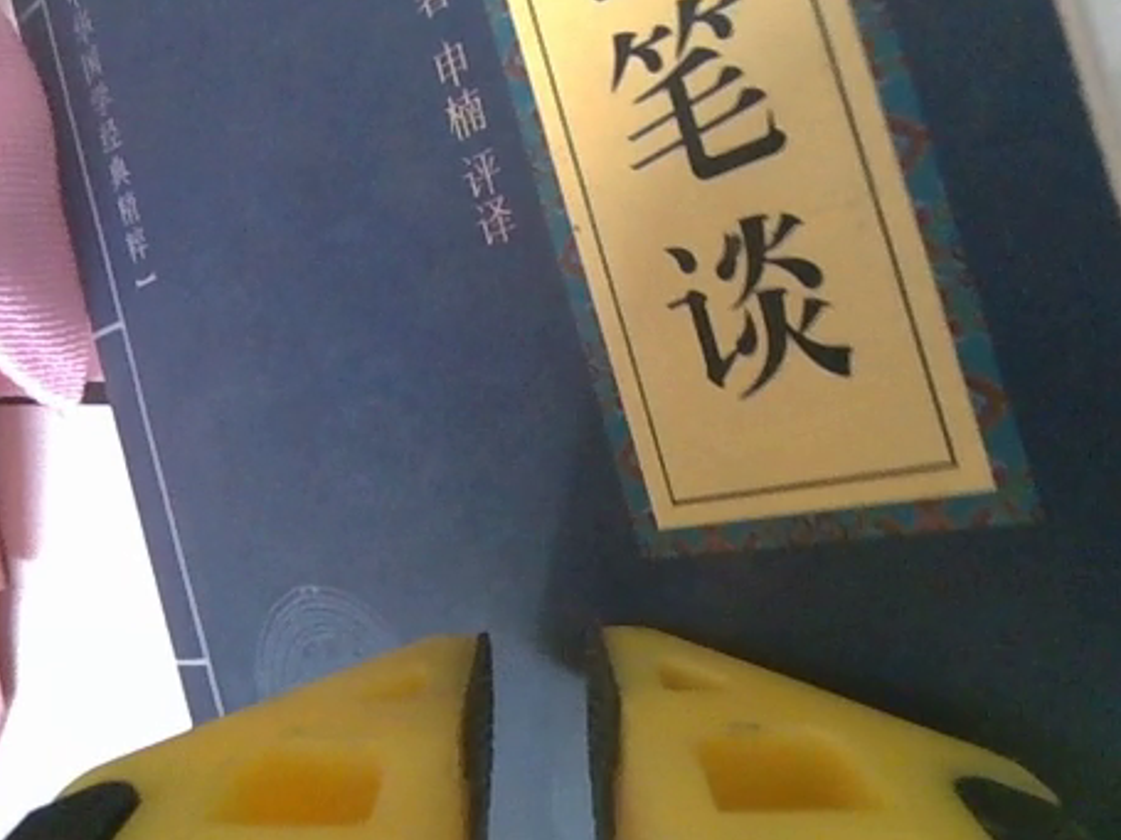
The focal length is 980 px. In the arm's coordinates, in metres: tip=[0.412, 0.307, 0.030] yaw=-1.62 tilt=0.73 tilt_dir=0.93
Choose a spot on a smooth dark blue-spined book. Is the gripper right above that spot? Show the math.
Smooth dark blue-spined book: at (353, 363)
Spot straight below the gripper: (576, 660)
Error right in the picture ~ -0.029 m
Error up in the picture ~ 0.029 m
Picture right, in the arm's axes = (cos(yaw), sin(yaw)) = (cos(-1.62), sin(-1.62)) = (-0.049, -0.999)
Picture up, in the arm's axes = (-sin(yaw), cos(yaw)) = (0.999, -0.049)
Move = error right * picture right + error up * picture up = -0.029 * (-0.049, -0.999) + 0.029 * (0.999, -0.049) = (0.030, 0.028) m
Goal = tip + move = (0.412, 0.307) + (0.030, 0.028) = (0.442, 0.335) m
Length of the move = sqrt(0.030**2 + 0.028**2) = 0.041 m
Lined up (within 0.02 m)? 0.041 >= 0.02, so no
